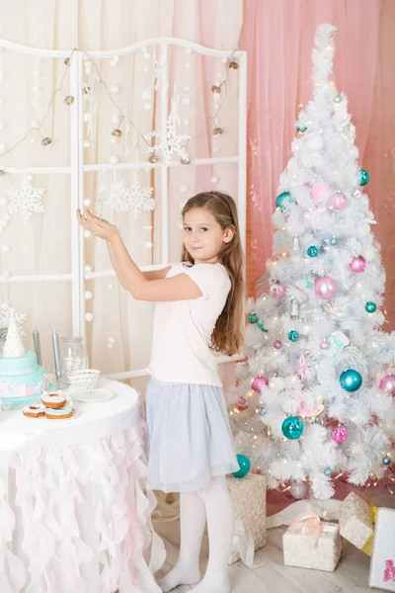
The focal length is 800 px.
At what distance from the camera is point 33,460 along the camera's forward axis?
7.49 ft

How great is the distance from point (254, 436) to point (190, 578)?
2.27 ft

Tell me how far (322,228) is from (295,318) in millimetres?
365

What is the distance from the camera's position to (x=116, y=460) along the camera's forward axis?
2445 mm

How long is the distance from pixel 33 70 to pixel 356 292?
1491mm

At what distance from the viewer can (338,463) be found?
3.13m

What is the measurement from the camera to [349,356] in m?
3.08

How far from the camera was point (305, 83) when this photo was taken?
12.4ft

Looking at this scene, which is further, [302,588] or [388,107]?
[388,107]

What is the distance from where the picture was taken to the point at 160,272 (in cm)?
278

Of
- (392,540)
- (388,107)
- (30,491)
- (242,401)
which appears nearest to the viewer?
(30,491)

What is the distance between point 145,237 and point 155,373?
90 centimetres

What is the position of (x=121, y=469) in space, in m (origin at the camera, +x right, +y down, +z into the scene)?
(-0.23, 0.53, 2.46)

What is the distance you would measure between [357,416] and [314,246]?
0.68m

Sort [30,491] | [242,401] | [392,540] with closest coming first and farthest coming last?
[30,491] < [392,540] < [242,401]

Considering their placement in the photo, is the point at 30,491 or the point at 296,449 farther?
the point at 296,449

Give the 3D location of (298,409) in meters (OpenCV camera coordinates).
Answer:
(0.39, 0.43, 3.08)

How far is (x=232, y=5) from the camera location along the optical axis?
3.48 m

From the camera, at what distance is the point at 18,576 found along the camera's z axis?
230 cm

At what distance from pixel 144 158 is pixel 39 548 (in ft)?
5.41

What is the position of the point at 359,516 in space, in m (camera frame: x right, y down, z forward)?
(0.60, 0.81, 2.95)

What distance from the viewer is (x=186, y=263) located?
106 inches
